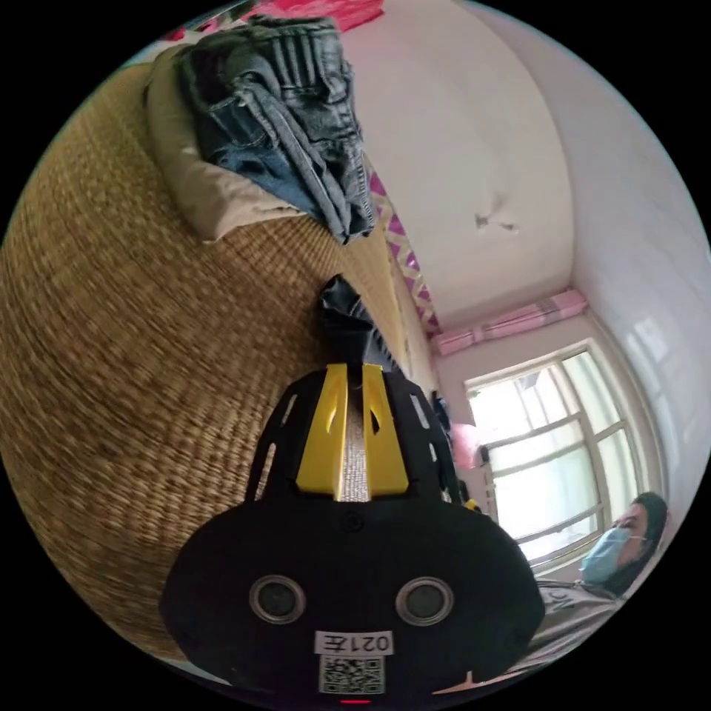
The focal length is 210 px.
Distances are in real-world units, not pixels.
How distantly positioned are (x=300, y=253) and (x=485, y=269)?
2.50 m

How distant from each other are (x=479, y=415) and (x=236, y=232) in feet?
8.16

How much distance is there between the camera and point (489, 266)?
6.443 feet

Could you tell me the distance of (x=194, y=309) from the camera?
9.8 centimetres

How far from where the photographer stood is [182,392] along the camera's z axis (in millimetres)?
82

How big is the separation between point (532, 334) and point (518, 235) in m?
1.20

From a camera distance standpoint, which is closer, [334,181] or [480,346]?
[334,181]

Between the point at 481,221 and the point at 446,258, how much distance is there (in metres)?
0.56

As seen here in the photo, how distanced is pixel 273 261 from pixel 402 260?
2146 millimetres

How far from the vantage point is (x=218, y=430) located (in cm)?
9.4

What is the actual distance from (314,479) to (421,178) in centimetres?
221.4

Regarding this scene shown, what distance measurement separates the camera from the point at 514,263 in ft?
6.08

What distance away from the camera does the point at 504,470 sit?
162.3 cm

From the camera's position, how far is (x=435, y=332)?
8.891 feet

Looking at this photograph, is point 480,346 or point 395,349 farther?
point 480,346

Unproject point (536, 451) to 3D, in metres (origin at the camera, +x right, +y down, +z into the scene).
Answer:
(1.814, 0.911, 1.539)

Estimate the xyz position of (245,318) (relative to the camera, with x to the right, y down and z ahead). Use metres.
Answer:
(-0.081, -0.031, 0.135)

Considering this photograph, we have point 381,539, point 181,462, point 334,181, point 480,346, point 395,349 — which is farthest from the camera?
point 480,346

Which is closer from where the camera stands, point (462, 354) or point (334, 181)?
point (334, 181)

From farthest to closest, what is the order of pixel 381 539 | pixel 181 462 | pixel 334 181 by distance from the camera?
pixel 334 181 > pixel 181 462 > pixel 381 539

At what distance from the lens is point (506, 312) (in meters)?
2.25

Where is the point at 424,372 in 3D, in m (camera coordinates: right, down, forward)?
(0.351, 0.059, 1.074)

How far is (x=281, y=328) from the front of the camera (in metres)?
0.17
